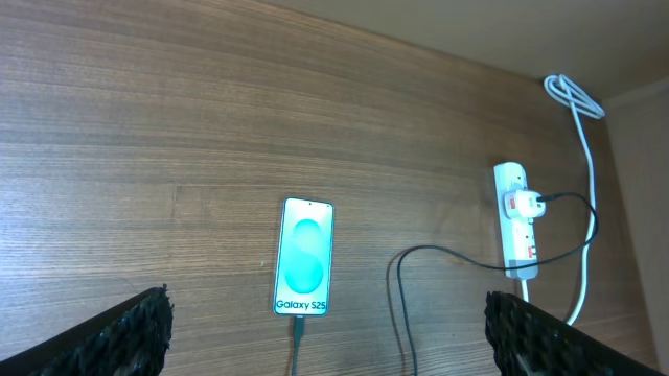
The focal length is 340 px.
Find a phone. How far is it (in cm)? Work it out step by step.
Position in the image: (307, 219)
Opposite edges: (300, 314), (307, 200)
Size in pixels = √((307 − 300)² + (314 − 200)²) = 114 px
Real size ≈ 14.4 cm
Depth = focal length × real size ÷ size in pixels = 340 × 14.4 ÷ 114 = 42.9 cm
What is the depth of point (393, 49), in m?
0.59
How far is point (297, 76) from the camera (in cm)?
49.6
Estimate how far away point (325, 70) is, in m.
0.52
